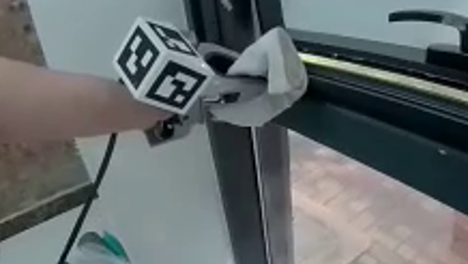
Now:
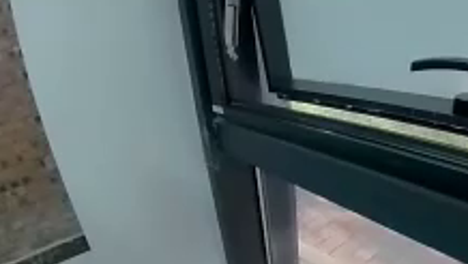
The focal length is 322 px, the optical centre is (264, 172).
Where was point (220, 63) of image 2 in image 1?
[215, 12]
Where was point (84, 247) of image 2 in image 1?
[88, 197]
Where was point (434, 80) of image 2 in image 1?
[409, 31]
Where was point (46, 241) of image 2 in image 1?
[50, 192]
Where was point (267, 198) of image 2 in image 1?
[261, 144]
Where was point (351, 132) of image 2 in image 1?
[338, 78]
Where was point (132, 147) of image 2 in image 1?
hidden
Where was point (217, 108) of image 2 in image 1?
hidden
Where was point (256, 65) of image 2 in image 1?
[250, 15]
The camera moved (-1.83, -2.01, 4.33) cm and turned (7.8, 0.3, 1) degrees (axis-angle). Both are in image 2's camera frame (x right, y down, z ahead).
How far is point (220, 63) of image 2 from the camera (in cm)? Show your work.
In image 1: (215, 12)
Lens distortion: too large to triangulate
Depth by eye ≈ 48.4 cm
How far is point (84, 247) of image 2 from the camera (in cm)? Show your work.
In image 1: (88, 197)
Lens distortion: too large to triangulate
Depth by eye ≈ 163.9 cm
